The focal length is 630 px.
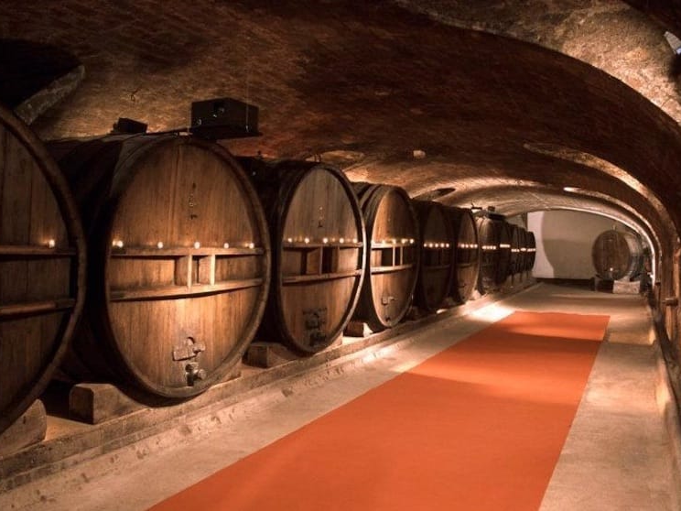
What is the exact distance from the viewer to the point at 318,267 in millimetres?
5709

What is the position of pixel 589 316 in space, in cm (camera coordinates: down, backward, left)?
(120, -1236, -492)

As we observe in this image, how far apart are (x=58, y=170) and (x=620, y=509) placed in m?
3.30

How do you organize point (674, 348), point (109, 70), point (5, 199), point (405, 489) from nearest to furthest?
point (5, 199) → point (405, 489) → point (109, 70) → point (674, 348)

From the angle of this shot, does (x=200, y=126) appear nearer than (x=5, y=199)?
No

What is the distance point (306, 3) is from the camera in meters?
3.95

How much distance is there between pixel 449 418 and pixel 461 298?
5923 mm

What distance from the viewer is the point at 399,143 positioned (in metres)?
8.38

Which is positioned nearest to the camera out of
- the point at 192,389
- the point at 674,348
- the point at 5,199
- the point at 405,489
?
the point at 5,199

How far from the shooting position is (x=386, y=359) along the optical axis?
7217 mm

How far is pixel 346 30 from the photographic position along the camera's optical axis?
4352 millimetres

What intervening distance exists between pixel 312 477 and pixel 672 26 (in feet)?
9.32

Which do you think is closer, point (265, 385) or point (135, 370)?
point (135, 370)

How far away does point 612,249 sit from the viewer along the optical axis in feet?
61.4

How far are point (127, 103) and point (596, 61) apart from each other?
3.99 m

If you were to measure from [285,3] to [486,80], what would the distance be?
176 cm

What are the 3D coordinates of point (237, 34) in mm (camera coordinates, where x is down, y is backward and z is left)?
(-1592, -4568, 741)

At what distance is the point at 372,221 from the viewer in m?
6.82

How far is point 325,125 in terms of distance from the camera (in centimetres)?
725

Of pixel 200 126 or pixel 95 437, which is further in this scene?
pixel 200 126

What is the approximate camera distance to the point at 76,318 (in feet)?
10.6

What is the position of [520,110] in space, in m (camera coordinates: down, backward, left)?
(-1.32, -5.72, -1.64)

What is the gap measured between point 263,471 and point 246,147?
183 inches
